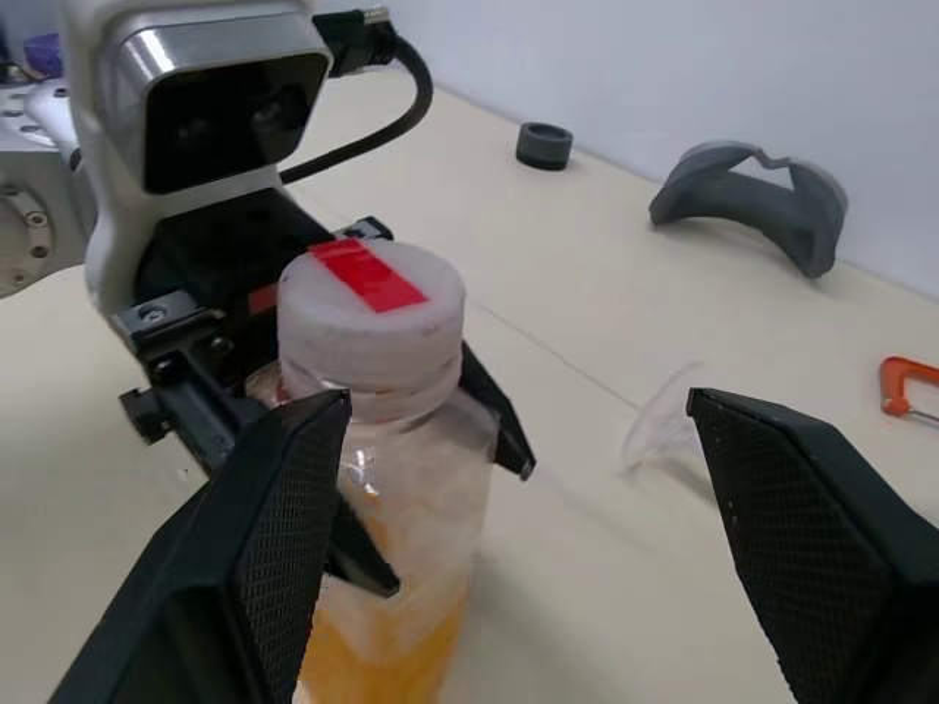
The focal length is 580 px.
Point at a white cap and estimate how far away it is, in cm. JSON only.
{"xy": [396, 358], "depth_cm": 11.4}
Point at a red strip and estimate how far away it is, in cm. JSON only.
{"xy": [349, 260], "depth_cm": 13.2}
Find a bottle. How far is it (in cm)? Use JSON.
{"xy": [370, 311], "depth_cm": 11.5}
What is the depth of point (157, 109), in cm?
11.3
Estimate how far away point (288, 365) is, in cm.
12.5
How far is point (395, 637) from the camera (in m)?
0.153
